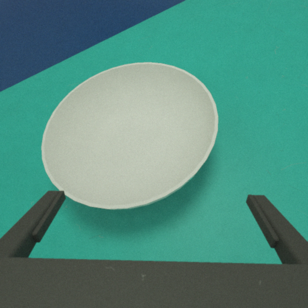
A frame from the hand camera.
Question: Camera-to-spot at (60, 187) range?
Answer: 7.7 inches

Question: Camera-to-bowl seen at (130, 136) range?
Answer: 11.1 inches

Question: Camera-to-spot at (194, 24) range?
Answer: 15.7 inches

Question: Camera-to-spot at (249, 255) range?
Answer: 7.5 inches

